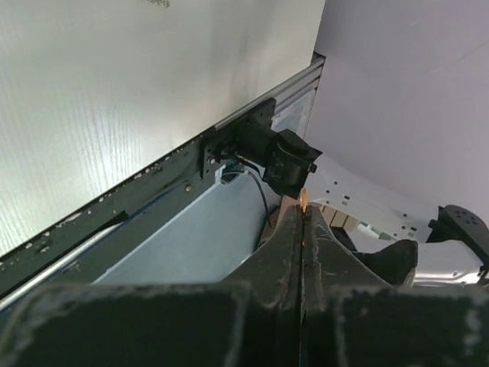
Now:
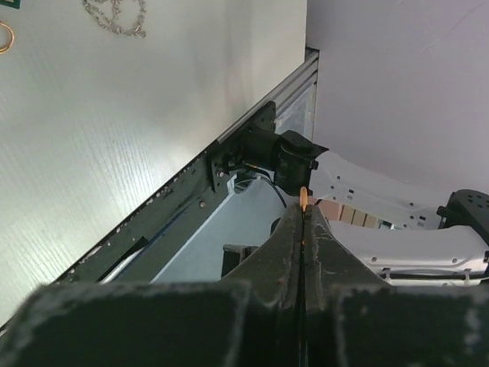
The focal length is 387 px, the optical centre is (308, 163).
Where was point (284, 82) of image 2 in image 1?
[288, 81]
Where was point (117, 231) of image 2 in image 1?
[100, 200]
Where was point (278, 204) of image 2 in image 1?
[259, 201]
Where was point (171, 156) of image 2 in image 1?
[168, 133]
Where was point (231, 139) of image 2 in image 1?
[228, 128]
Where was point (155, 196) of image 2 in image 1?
[144, 171]
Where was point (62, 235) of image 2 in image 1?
[44, 194]
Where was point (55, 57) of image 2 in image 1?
[76, 8]
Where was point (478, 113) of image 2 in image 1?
[469, 145]
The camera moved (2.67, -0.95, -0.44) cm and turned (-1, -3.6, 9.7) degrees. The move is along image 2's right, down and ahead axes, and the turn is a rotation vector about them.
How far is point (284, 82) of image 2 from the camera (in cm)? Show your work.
Same point in image 1: (288, 81)
Lens distortion: small
Without the rotation = (288, 81) rotated by (1, 3.6, -9.7) degrees = (298, 77)
Shift in x = 298 - 284 = 14 px
Pixels from centre = 298 - 308 = -10 px
Depth = (focal length * move right - pixels from centre * move ahead) / shift = (387 * 2.67 - (-10) * (-0.44)) / 14 = (1033.29 - 4.4) / 14 = 1028.89 / 14 = 73.5 cm
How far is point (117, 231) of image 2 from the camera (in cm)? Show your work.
Same point in image 1: (100, 200)
Lens distortion: small
Without the rotation = (100, 200) rotated by (1, 3.6, -9.7) degrees = (139, 224)
Shift in x = 139 - 117 = 22 px
Pixels from centre = 139 - 308 = -169 px
Depth = (focal length * move right - pixels from centre * move ahead) / shift = (387 * 2.67 - (-169) * (-0.44)) / 22 = (1033.29 - 74.36) / 22 = 958.93 / 22 = 43.6 cm
